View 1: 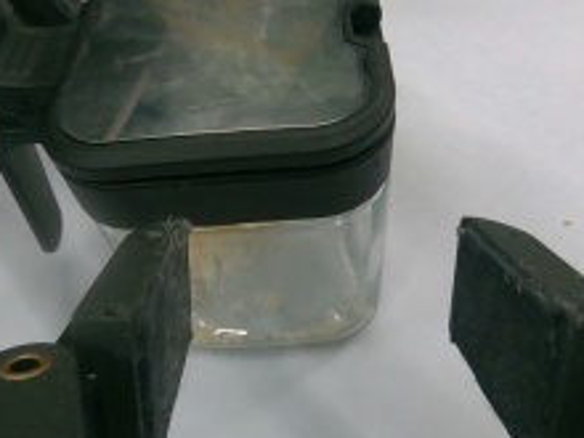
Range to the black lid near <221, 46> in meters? 0.133 m
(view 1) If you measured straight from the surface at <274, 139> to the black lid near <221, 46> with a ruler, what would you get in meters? 0.034 m
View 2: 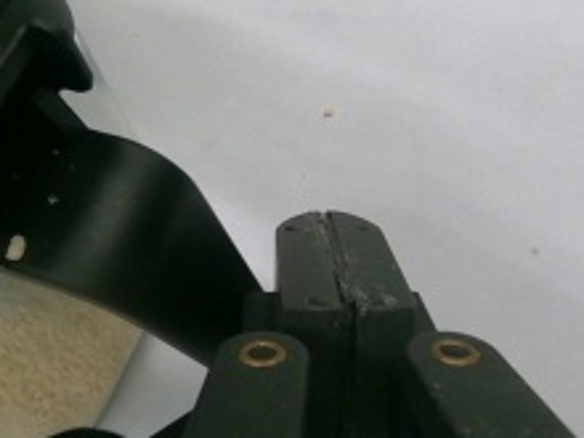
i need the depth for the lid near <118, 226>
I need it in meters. 0.078 m
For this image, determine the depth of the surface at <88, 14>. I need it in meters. 0.187 m
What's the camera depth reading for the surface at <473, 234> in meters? 0.137 m
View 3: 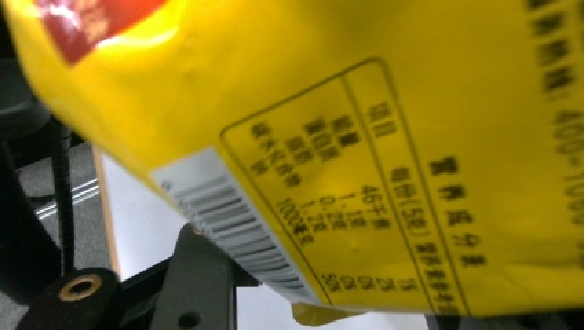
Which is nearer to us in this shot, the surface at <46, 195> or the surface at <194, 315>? The surface at <194, 315>
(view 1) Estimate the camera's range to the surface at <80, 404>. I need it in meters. 0.060 m
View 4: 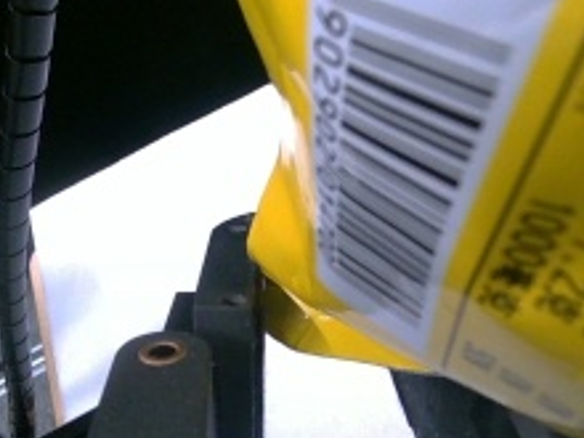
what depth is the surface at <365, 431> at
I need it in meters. 0.207 m
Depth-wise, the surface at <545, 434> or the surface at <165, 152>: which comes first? The surface at <545, 434>
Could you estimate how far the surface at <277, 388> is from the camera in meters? 0.230 m
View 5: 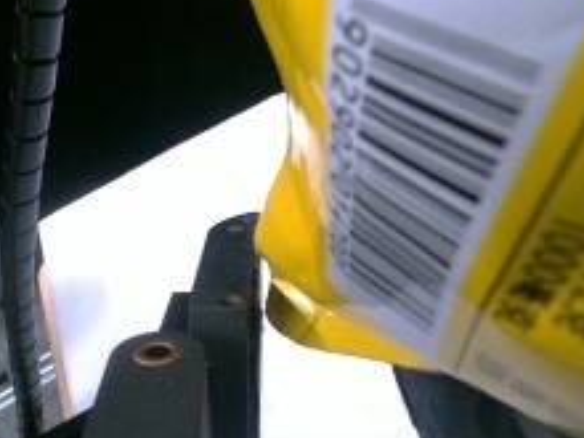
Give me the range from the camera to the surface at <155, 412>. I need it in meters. 0.063 m
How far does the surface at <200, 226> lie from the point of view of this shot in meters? 0.323 m
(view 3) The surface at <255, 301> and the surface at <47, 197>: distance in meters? 1.277 m
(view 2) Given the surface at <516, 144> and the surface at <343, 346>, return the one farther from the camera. The surface at <516, 144>
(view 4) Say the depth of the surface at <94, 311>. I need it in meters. 0.291 m
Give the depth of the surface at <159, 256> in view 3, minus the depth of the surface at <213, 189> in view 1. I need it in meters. 0.064 m
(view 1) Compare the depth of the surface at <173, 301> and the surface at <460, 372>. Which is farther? The surface at <460, 372>
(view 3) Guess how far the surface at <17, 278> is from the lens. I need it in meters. 0.288 m
